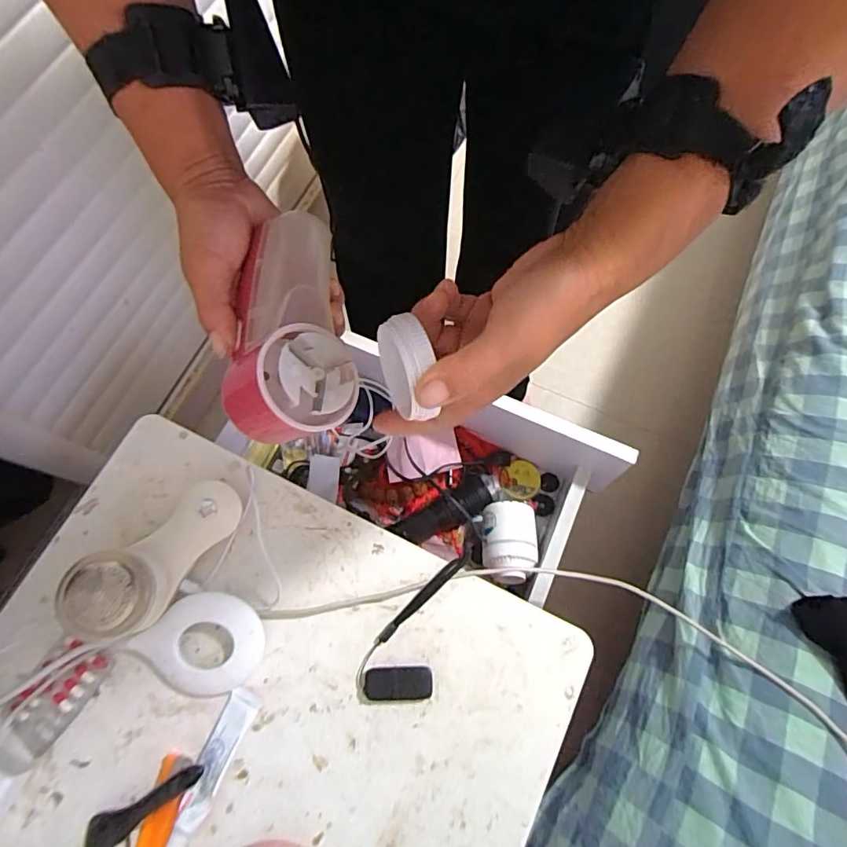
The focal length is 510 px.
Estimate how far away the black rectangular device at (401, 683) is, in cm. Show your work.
Edges: (362, 685), (432, 683)
Actual size: about 5.7 cm
Apparent size = sqrt((432 - 362)^2 + (685 - 683)^2) = 70 px
Distance from the camera = focal length * actual size / apparent size = 510 * 5.7 / 70 = 41.5 cm
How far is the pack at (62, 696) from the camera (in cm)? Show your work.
Edges: (110, 656), (19, 759)
Actual size: about 11.2 cm
Apparent size = sqrt((110 - 19)^2 + (759 - 656)^2) = 137 px
Distance from the camera = focal length * actual size / apparent size = 510 * 11.2 / 137 = 41.7 cm
